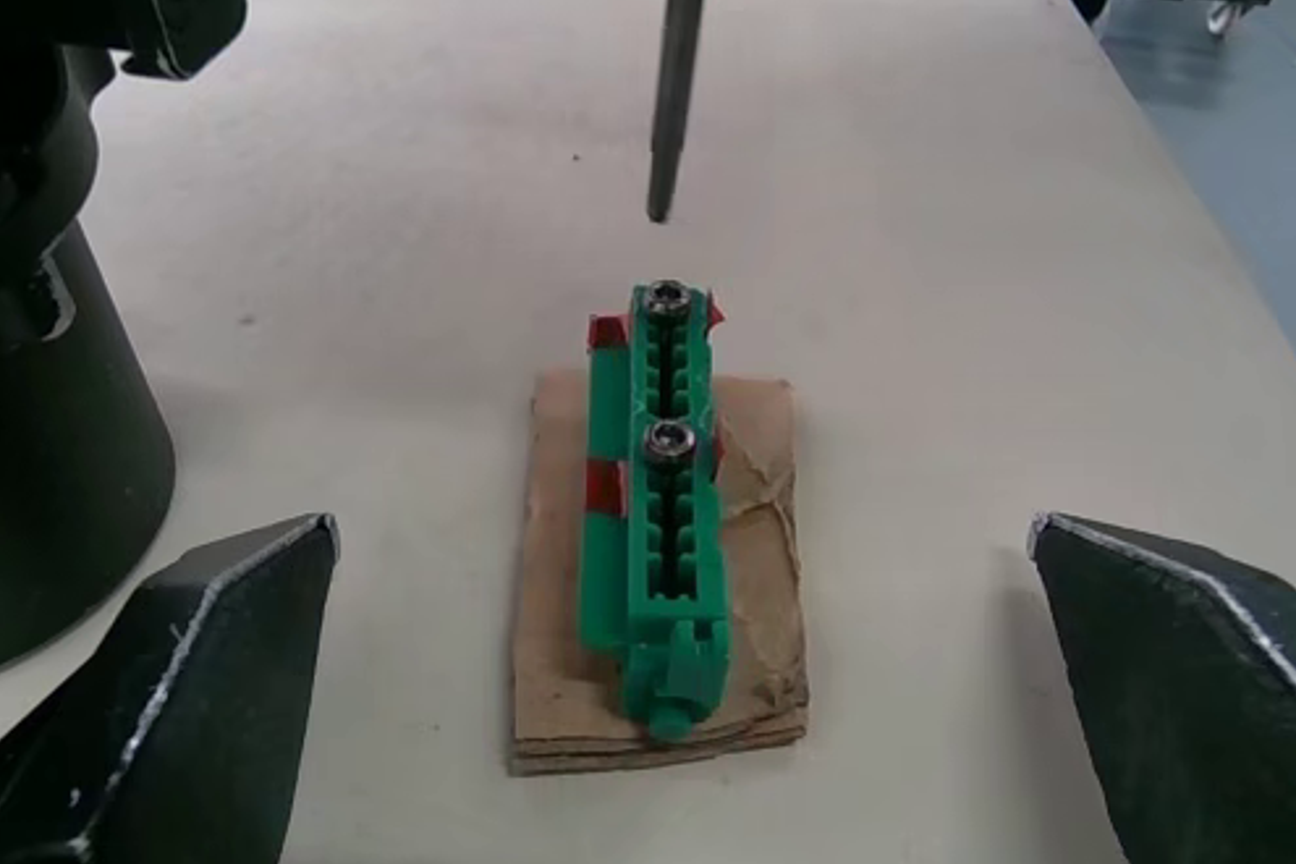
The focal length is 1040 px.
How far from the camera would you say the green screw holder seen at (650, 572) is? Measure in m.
0.089

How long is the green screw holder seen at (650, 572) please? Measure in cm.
4.4

